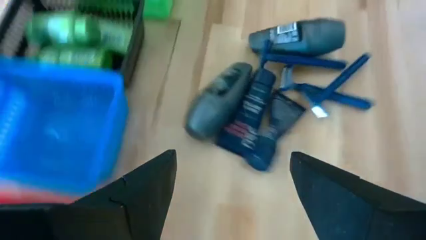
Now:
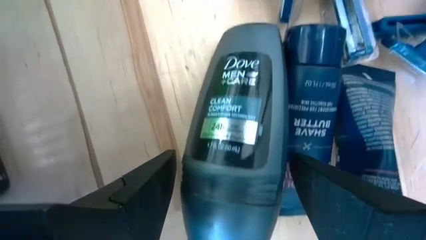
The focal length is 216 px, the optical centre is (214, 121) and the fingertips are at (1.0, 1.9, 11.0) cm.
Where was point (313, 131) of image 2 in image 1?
[252, 108]
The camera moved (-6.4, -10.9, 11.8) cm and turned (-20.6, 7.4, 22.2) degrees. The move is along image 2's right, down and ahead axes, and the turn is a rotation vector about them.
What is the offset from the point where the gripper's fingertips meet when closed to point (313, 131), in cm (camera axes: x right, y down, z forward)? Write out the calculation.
Match in image 1: (252, 108)
Lens distortion: small
Without the rotation = (252, 108) rotated by (20.6, -7.4, -22.2) degrees = (202, 18)
Disparity in y = 18 - 131 = -113 px
Pixels from centre = 18 - 121 = -103 px
Depth = (focal length * move down - pixels from centre * move ahead) / disparity = (216 * (-10.9) - (-103) * 11.8) / (-113) = (-2354.4 - (-1215.4)) / (-113) = -1139 / (-113) = 10.1 cm
Right of the camera = (x - centre x) * depth / focal length = (313 - 214) * 10.1 / 216 = 4.6 cm
Down from the camera = (y - centre y) * depth / focal length = (131 - 121) * 10.1 / 216 = 0.5 cm
From the fingertips = (right, down, depth) - fingertips = (4.6, 0.5, 10.1) - (1.0, 1.9, 11.0) = (3.6, -1.4, -0.9) cm
Between the fingers? maybe
